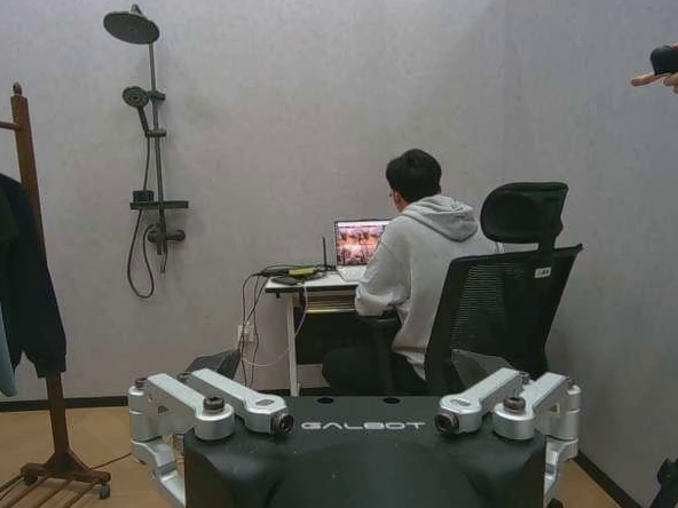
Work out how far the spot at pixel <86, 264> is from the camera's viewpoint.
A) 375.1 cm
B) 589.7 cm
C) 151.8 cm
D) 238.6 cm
D) 238.6 cm
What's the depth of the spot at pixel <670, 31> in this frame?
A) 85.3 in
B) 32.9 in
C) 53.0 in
C) 53.0 in
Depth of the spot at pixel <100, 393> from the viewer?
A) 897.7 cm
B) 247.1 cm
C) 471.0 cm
B) 247.1 cm
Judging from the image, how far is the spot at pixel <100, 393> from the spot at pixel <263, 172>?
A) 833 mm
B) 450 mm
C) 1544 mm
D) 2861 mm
C) 1544 mm
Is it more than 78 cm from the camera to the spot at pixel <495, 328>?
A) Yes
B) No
A) Yes
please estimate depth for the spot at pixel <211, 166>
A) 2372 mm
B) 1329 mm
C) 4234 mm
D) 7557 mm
A) 2372 mm
